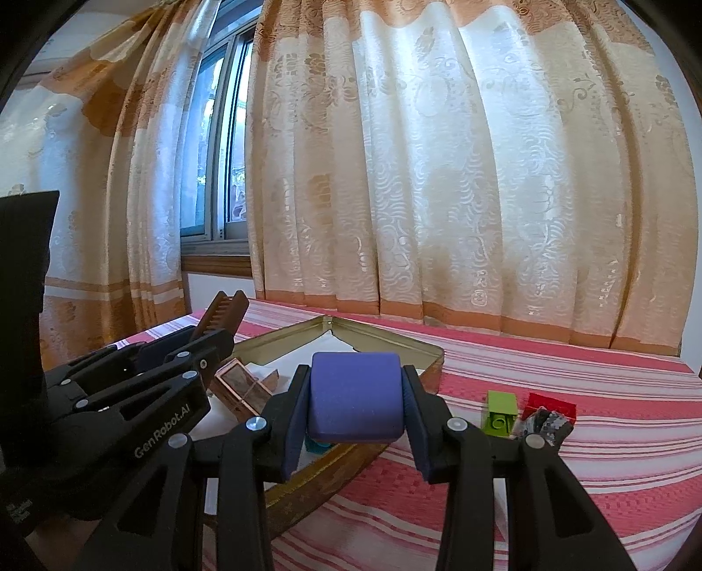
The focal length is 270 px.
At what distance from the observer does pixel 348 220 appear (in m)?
0.510

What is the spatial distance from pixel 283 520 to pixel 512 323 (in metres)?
0.486

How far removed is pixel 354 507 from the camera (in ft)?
0.507

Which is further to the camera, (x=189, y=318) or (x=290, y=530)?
(x=189, y=318)

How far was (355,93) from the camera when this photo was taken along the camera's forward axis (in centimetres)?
41.8

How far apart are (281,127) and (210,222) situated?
0.518 metres

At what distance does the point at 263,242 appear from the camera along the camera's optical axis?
63.1 cm

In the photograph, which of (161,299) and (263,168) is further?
(161,299)

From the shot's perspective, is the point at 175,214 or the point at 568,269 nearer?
the point at 568,269

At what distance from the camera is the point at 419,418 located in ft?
0.263

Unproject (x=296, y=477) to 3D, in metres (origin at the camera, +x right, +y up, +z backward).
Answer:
(-0.034, -0.101, -0.131)

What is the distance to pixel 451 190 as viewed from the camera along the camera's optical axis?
16.82 inches

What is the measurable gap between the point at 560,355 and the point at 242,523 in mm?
497

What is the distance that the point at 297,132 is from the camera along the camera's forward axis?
0.488 metres

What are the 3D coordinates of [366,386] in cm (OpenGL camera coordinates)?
(0.5, -3.3, -10.4)

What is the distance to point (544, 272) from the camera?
0.392 m

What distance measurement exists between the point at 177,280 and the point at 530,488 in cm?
107.0

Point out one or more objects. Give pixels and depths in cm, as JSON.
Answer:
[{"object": "brown wooden box", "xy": [241, 391], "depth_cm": 21.6}, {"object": "green box", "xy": [500, 413], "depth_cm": 21.2}, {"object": "purple block", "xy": [356, 395], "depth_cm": 10.2}, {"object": "dark patterned packet", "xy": [542, 424], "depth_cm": 18.5}]
